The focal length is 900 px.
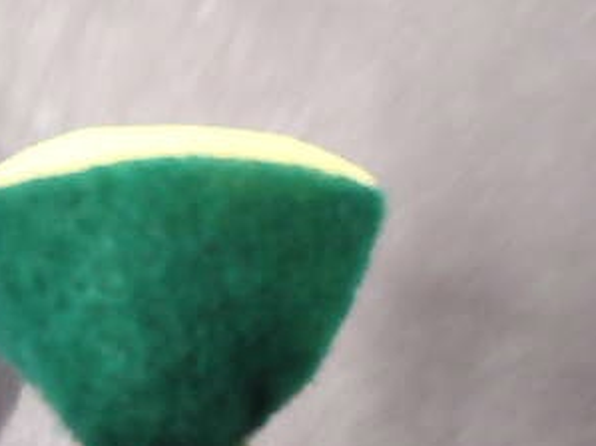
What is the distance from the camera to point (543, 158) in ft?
1.143

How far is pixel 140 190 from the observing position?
0.096 metres

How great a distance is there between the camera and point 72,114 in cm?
35.2

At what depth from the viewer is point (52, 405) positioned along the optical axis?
9.7 centimetres

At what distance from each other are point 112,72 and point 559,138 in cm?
17.3

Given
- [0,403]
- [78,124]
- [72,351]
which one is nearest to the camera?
[72,351]

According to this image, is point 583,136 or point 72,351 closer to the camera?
point 72,351

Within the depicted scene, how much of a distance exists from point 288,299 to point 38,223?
0.029m

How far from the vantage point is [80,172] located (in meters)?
0.096

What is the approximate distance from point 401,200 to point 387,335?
53 mm

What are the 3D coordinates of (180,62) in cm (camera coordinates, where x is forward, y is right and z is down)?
(36.4, -4.7, -6.5)

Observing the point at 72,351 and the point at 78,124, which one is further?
the point at 78,124

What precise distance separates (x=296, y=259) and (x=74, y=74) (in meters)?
0.281

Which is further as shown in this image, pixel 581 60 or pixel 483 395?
pixel 581 60

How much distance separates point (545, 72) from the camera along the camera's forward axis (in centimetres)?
36.5

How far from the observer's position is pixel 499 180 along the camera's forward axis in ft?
1.129

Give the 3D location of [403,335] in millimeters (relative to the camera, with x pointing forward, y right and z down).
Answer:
(316, 36, 39)

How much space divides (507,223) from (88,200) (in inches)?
10.24

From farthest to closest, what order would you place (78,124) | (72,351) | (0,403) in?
(78,124), (0,403), (72,351)

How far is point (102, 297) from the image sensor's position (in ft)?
0.308

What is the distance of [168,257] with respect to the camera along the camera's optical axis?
0.312 feet

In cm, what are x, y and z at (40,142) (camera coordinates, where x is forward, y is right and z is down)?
(34.6, -10.1, -3.2)
